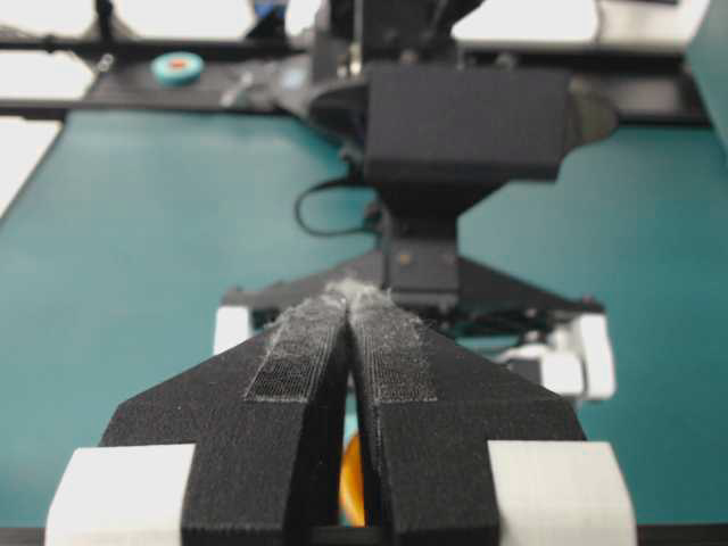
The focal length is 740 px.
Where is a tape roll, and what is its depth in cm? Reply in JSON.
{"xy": [176, 68], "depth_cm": 83.6}
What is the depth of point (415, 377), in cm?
7.4
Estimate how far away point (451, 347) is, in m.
0.085
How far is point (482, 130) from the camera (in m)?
0.206
